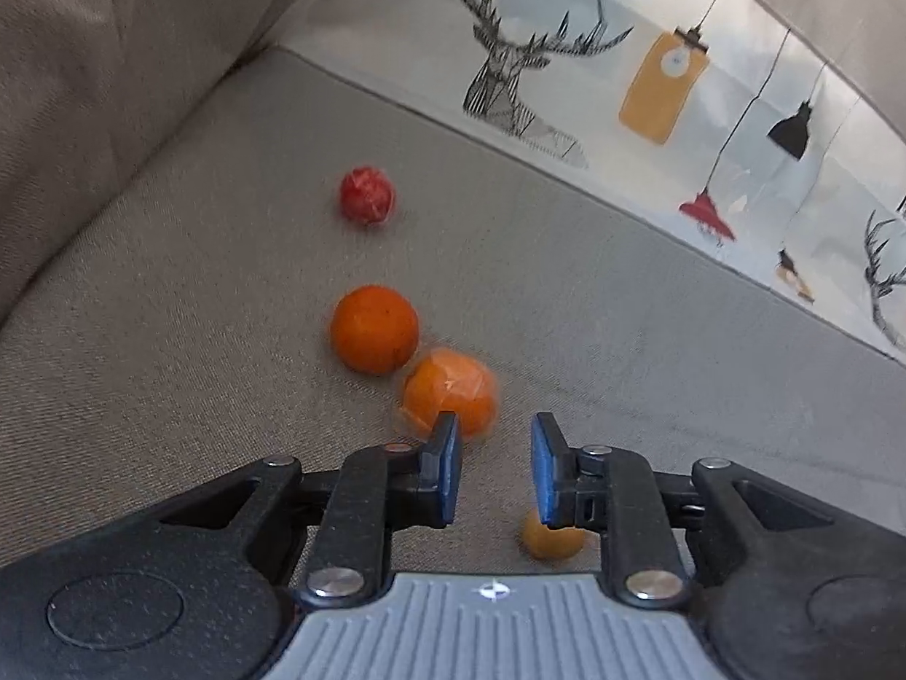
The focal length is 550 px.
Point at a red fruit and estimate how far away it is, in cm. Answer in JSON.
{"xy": [365, 190], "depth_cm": 27.6}
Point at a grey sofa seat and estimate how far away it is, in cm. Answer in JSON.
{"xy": [167, 352], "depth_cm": 18.1}
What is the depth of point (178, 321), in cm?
19.1
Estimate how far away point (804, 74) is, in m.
0.499
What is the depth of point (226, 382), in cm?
19.2
